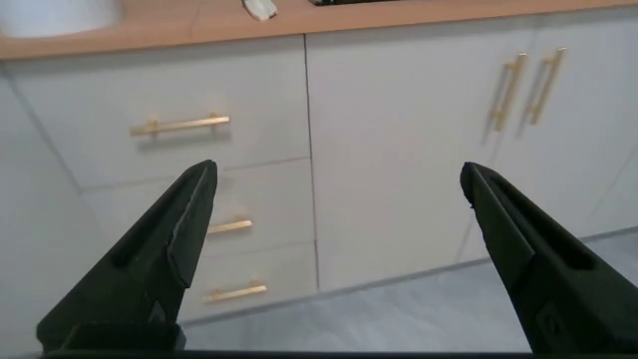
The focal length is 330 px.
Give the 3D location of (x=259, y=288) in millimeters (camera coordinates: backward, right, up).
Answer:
(-792, -133, -264)

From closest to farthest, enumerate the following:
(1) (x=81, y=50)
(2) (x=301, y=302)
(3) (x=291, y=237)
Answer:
(1) (x=81, y=50) → (3) (x=291, y=237) → (2) (x=301, y=302)

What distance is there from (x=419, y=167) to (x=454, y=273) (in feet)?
1.71

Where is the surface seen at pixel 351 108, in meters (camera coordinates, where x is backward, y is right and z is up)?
(-0.564, 0.064, 0.124)

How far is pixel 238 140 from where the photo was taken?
0.55 metres

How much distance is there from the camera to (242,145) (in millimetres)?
560

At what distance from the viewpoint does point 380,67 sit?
52.8 cm

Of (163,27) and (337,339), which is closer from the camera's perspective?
(163,27)

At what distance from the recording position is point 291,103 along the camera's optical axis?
0.54m

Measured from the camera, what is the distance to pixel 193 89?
0.49 metres

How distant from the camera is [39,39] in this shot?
40.8 centimetres

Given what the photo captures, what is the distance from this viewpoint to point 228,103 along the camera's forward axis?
51.2cm

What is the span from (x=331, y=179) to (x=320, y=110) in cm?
15.5

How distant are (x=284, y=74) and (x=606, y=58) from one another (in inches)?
24.14

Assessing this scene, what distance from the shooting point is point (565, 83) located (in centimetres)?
62.8

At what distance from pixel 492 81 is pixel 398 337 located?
2.221ft

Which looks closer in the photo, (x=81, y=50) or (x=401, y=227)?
(x=81, y=50)

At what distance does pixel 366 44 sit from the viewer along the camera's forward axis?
1.637 ft

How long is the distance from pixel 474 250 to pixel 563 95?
47.7 cm

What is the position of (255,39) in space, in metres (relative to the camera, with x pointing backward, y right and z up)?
(-0.461, -0.083, 0.199)

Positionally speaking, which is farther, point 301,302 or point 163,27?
point 301,302

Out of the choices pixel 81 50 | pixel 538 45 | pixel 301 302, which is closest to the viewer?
pixel 81 50

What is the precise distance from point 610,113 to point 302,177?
0.69 m
